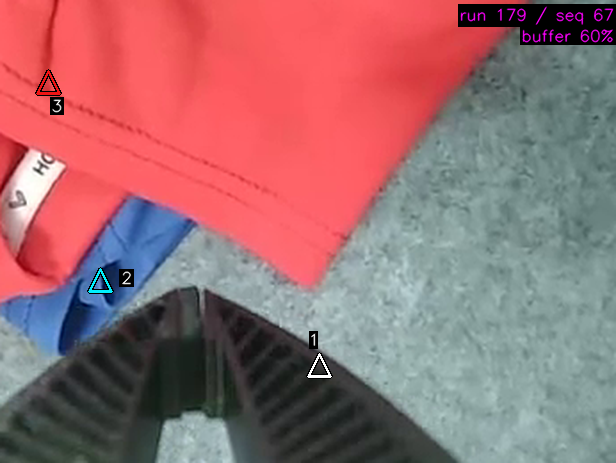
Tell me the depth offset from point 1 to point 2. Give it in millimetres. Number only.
107
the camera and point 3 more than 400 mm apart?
no
